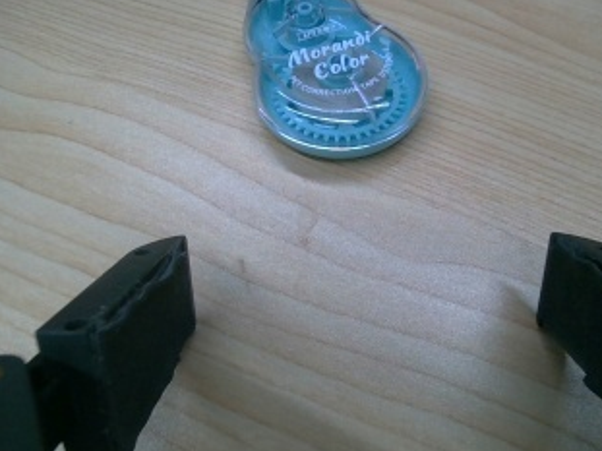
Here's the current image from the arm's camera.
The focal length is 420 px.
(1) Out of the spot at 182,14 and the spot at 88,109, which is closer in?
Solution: the spot at 88,109
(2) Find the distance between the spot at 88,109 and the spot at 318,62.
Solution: around 7.5 cm
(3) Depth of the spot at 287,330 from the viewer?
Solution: around 10.0 cm
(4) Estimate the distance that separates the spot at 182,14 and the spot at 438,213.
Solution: around 12.1 cm
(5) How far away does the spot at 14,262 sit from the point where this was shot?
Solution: around 11.3 cm
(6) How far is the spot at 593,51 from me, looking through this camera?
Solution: around 14.0 cm
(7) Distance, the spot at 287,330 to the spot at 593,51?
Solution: around 14.2 cm
